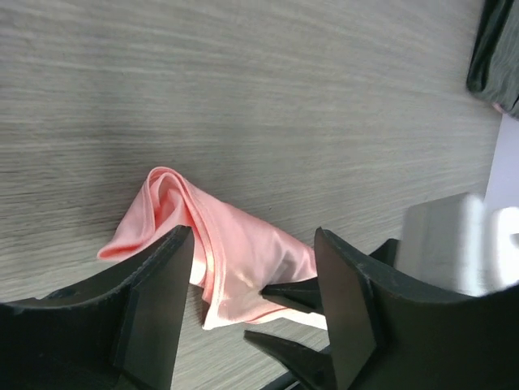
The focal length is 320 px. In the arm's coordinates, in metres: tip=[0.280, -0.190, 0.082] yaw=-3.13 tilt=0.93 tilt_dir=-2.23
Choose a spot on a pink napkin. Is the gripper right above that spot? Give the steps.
Pink napkin: pixel (244, 255)
Where the gripper would land: (199, 214)
Offset right in the image ≈ 0.033 m
Offset up in the image ≈ -0.032 m
Image right, in the arm's axes = (cos(yaw), sin(yaw)) = (cos(-3.13), sin(-3.13)) = (-1.000, -0.012)
Image up, in the arm's axes = (-sin(yaw), cos(yaw)) = (0.012, -1.000)
Move = offset right × image right + offset up × image up = 0.033 × (-1.000, -0.012) + (-0.032) × (0.012, -1.000) = (-0.033, 0.032) m
Target = tip + move = (0.280, -0.190) + (-0.033, 0.032) = (0.247, -0.158) m
Distance to move = √((-0.033)² + 0.032²) = 0.046 m
Lined up (within 0.02 m)? 0.046 ≥ 0.02, so no
